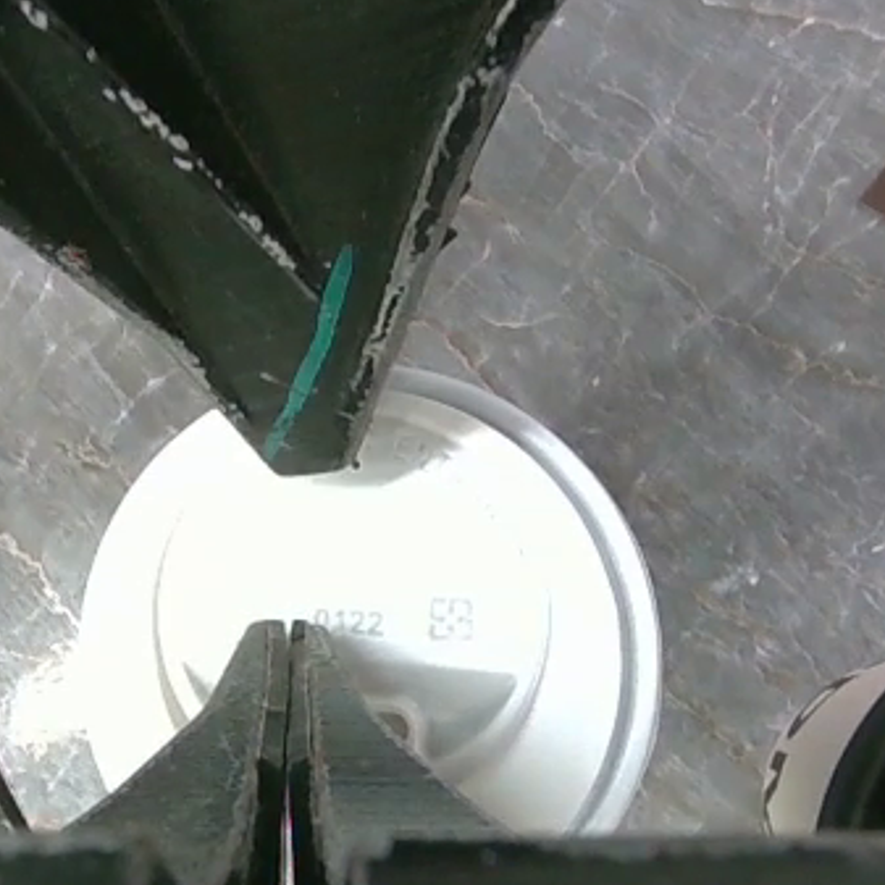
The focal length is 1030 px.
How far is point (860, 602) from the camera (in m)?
0.227
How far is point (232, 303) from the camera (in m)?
0.118
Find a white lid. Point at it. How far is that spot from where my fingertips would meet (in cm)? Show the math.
Where the fingertips would meet: at (292, 650), depth ≈ 14.9 cm
White lid: at (476, 584), depth ≈ 14.2 cm
Ahead = object depth - fingertip depth = 14.2 - 14.9 = -0.7 cm
Right of the fingertips ≈ 2.6 cm
Down from the fingertips ≈ -1.0 cm
Distance = sqrt(ahead^2 + right^2 + down^2) = sqrt((-0.7)^2 + 2.6^2 + (-1.0)^2) = 2.9 cm
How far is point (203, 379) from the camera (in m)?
0.131
